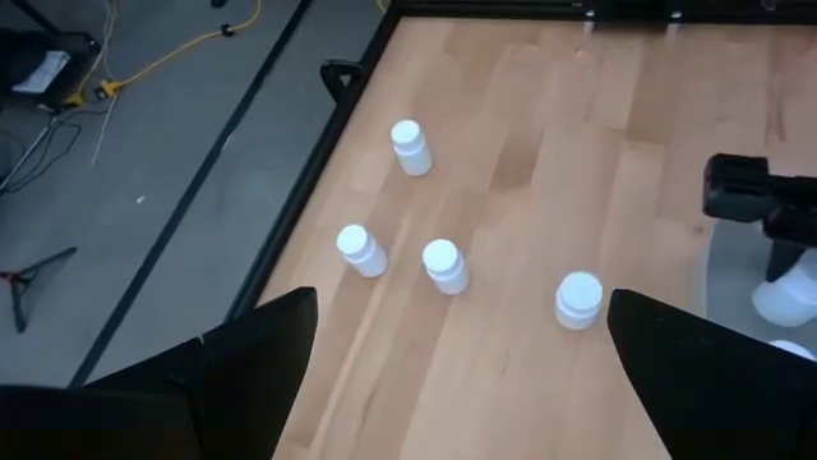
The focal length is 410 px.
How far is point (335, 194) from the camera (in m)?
0.583
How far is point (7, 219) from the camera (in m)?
2.236
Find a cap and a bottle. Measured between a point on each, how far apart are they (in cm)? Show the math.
Cap: at (441, 254), depth: about 42.1 cm
Bottle: at (364, 254), depth: about 46.2 cm
Gap across the image: about 8.3 cm
Depth gap = 46.2 - 42.1 = 4.1 cm
Total distance = sqrt(gap across the image^2 + depth gap^2) = sqrt(8.3^2 + 4.1^2) = 9.3 cm
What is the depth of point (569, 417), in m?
0.390
